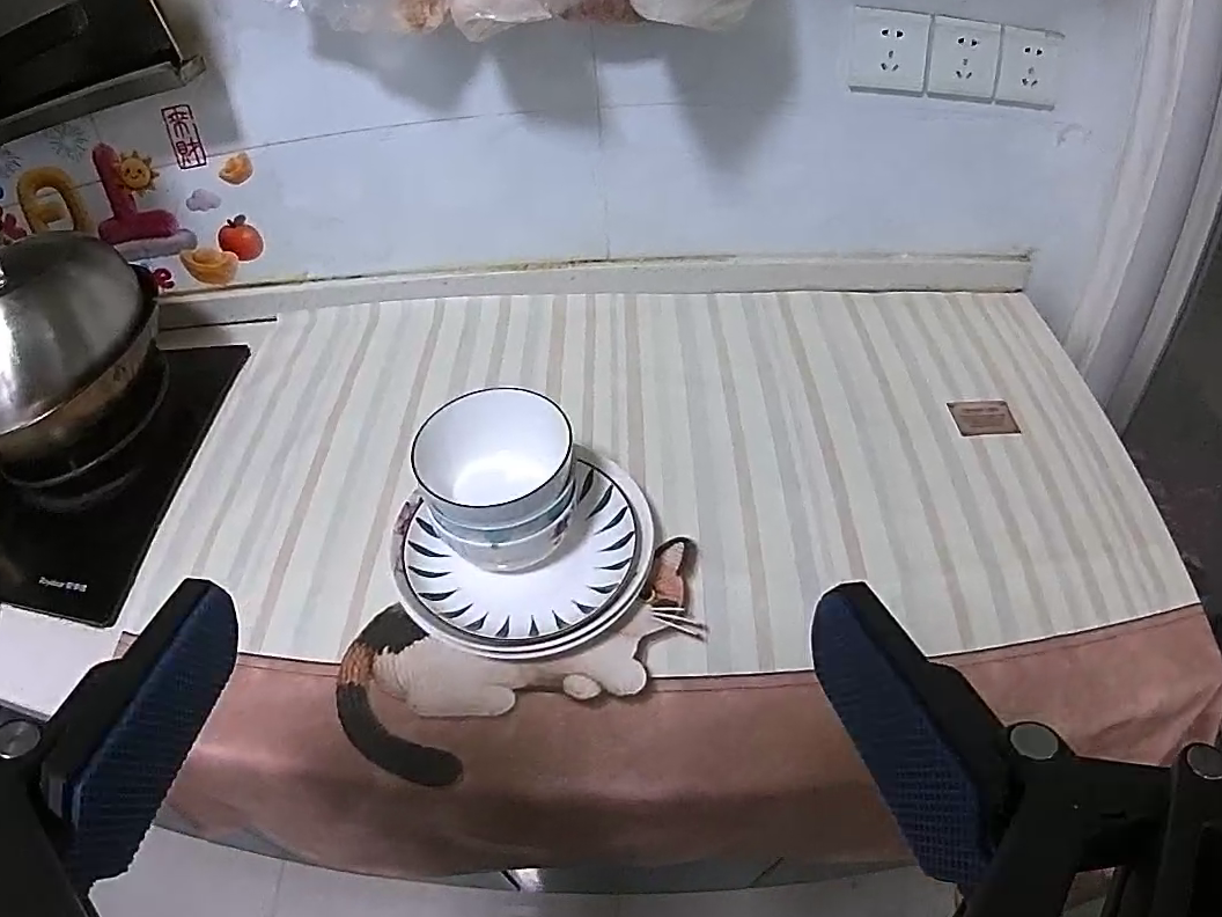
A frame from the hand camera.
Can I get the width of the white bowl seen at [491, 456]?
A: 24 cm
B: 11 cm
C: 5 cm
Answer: B
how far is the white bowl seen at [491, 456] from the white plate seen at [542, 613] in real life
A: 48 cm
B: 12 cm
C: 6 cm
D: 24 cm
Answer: B
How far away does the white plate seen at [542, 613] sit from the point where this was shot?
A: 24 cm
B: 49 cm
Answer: B
